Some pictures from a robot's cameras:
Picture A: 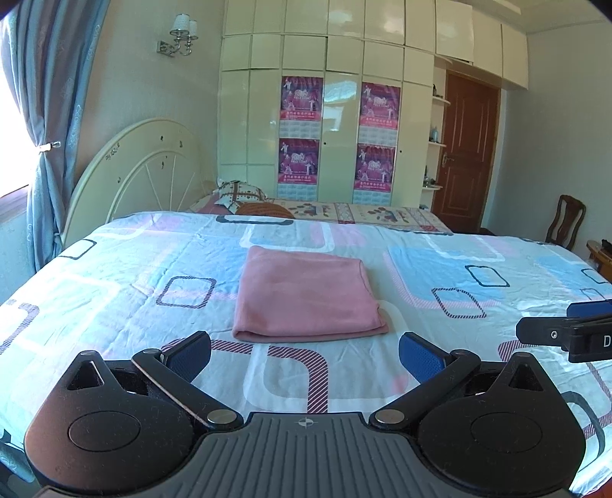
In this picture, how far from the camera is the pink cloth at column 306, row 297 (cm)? Around 50cm.
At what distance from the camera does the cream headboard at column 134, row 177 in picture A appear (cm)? Looks like 121cm.
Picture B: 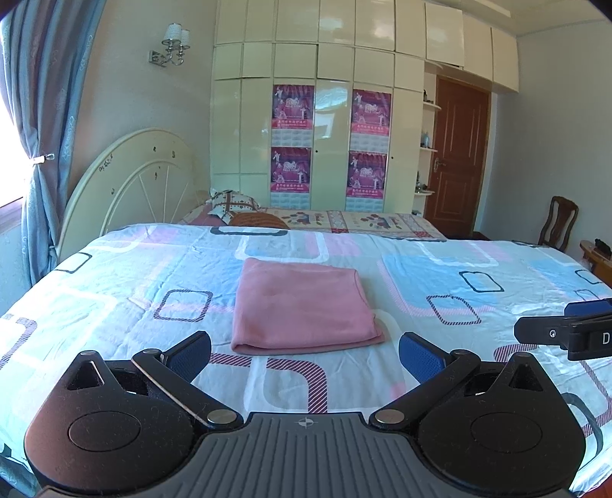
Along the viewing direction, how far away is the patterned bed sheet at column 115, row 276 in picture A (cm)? It's roughly 54cm from the lens.
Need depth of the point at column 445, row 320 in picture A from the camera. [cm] 50cm from the camera.
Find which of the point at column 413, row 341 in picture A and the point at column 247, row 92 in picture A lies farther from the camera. That would be the point at column 247, row 92 in picture A.
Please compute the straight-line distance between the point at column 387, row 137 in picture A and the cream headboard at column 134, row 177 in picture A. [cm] ~229cm
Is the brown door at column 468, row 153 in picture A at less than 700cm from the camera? Yes.
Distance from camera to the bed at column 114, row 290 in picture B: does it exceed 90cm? No.
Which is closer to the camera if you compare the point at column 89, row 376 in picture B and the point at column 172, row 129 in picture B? The point at column 89, row 376 in picture B, by the look of it.
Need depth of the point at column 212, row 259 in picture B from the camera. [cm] Approximately 72cm.
